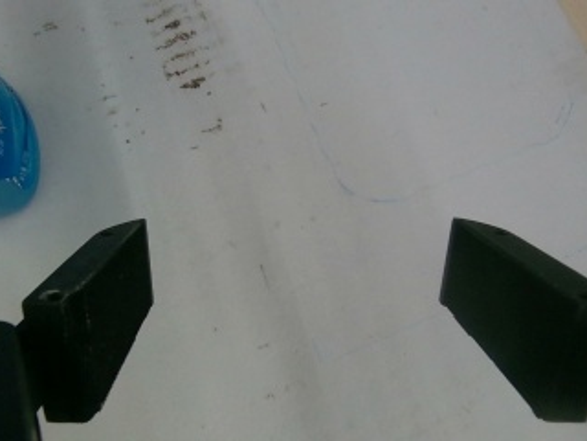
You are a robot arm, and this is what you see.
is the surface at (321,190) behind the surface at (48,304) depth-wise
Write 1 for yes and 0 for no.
1

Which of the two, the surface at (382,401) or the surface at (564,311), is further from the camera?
surface at (382,401)

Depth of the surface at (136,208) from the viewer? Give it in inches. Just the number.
9.2

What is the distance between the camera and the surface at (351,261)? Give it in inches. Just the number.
9.6

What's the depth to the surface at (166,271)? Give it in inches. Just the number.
9.0

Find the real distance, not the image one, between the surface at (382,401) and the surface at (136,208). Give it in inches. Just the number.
7.1

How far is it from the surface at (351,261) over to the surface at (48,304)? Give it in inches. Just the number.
7.8

